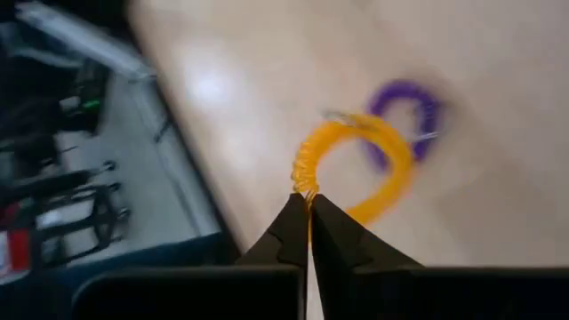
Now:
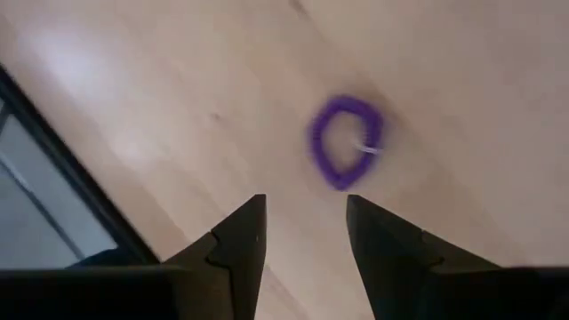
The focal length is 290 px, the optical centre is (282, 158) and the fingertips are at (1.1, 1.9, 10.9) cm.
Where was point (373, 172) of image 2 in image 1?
[430, 159]
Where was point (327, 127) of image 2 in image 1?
[384, 112]
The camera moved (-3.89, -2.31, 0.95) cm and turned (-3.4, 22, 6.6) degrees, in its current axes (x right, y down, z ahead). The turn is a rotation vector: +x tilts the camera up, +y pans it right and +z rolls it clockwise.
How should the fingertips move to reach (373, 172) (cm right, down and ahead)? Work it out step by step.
Same point in image 1: (430, 159)
Lens distortion: small
With the camera's turn undone = (430, 159) rotated by (3.4, -22, -6.6) degrees = (306, 133)
Disparity in x = 306 - 373 = -67 px
Pixels from centre = 306 - 282 = 24 px
Depth = (focal length * move right - pixels from centre * move ahead) / disparity = (290 * (-3.89) - 24 * 0.95) / (-67) = (-1128.1 - 22.8) / (-67) = -1150.9 / (-67) = 17.2 cm
Right of the camera = (x - centre x) * depth / focal length = (373 - 282) * 17.2 / 290 = 5.4 cm
Down from the camera = (y - centre y) * depth / focal length = (172 - 158) * 17.2 / 290 = 0.8 cm
Offset = (right, down, depth) - fingertips = (5.4, 0.8, 17.2) - (1.1, 1.9, 10.9) = (4.3, -1.1, 6.3) cm
Between the fingers? no
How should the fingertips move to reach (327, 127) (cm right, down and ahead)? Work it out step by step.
Same point in image 1: (384, 112)
Lens distortion: small
With the camera's turn undone = (384, 112) rotated by (3.4, -22, -6.6) degrees = (263, 92)
Disparity in x = 263 - 327 = -64 px
Pixels from centre = 263 - 282 = -19 px
Depth = (focal length * move right - pixels from centre * move ahead) / disparity = (290 * (-3.89) - (-19) * 0.95) / (-64) = (-1128.1 - (-18.05)) / (-64) = -1110.05 / (-64) = 17.3 cm
Right of the camera = (x - centre x) * depth / focal length = (327 - 282) * 17.3 / 290 = 2.7 cm
Down from the camera = (y - centre y) * depth / focal length = (127 - 158) * 17.3 / 290 = -1.8 cm
Offset = (right, down, depth) - fingertips = (2.7, -1.8, 17.3) - (1.1, 1.9, 10.9) = (1.6, -3.7, 6.4) cm
Between the fingers? no
